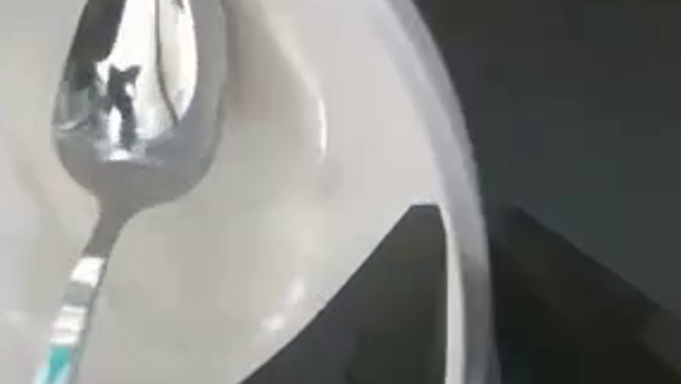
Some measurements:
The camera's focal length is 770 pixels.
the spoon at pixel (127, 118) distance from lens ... 15.6 centimeters
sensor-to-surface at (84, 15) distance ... 15.3 centimeters
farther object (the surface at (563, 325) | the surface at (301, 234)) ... The surface at (301, 234)
